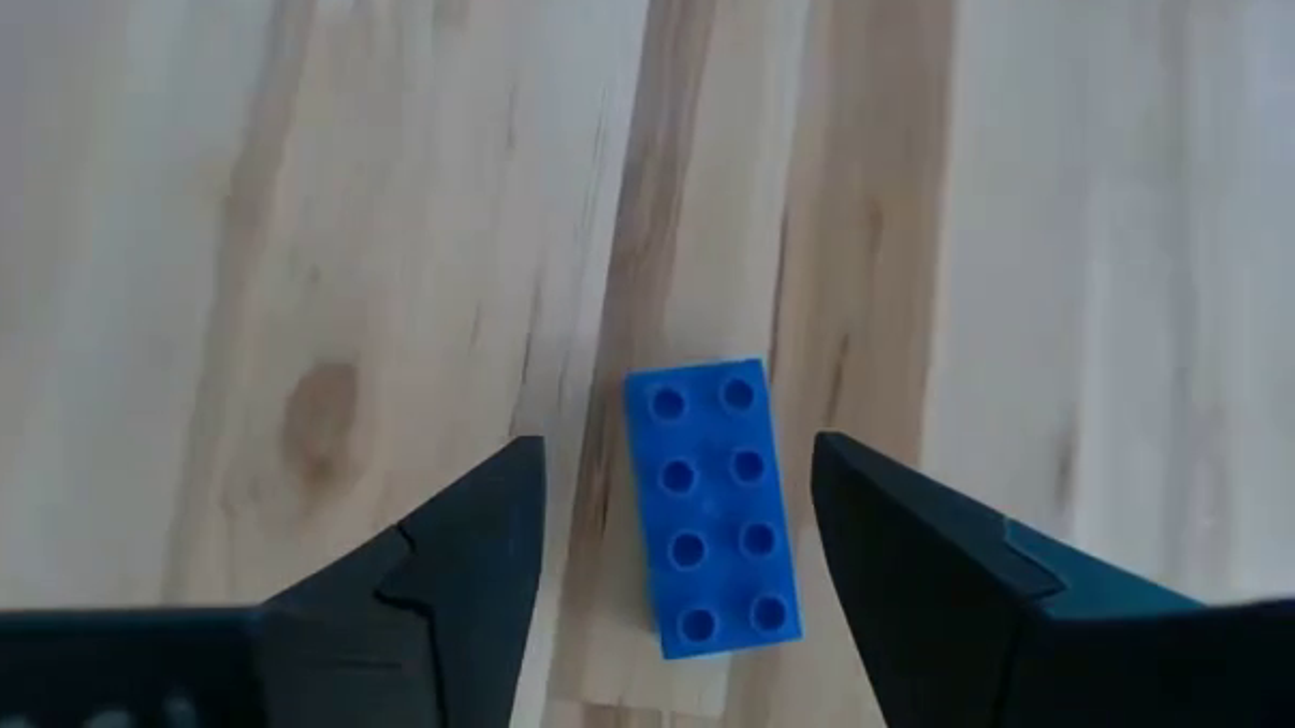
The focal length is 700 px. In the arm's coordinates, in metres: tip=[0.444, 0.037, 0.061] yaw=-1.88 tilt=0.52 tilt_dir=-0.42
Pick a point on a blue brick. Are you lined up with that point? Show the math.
Blue brick: pixel (714, 507)
Spot straight below the gripper: (652, 457)
Error right in the picture ≈ 0.014 m
Error up in the picture ≈ -0.011 m
Picture right, in the arm's axes = (cos(yaw), sin(yaw)) = (cos(-1.88), sin(-1.88)) = (-0.304, -0.953)
Picture up, in the arm's axes = (-sin(yaw), cos(yaw)) = (0.953, -0.304)
Move = error right × picture right + error up × picture up = 0.014 × (-0.304, -0.953) + (-0.011) × (0.953, -0.304) = (-0.015, -0.010) m
Goal = tip + move = (0.444, 0.037) + (-0.015, -0.010) = (0.429, 0.027) m
Length of the move = √((-0.015)² + (-0.010)²) = 0.018 m
Lined up (within 0.02 m)? 0.018 < 0.02, so yes
